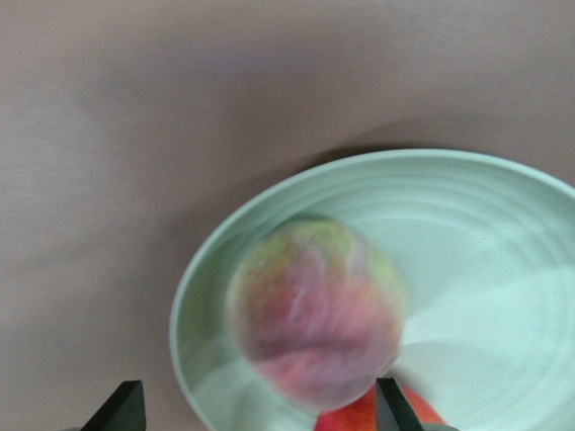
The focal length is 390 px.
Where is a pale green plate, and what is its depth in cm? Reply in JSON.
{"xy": [498, 248], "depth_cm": 17.9}
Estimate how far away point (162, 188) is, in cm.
18.7
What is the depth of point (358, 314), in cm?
15.6
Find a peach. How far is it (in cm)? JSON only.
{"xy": [316, 306], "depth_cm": 15.3}
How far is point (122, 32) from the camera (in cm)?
15.6
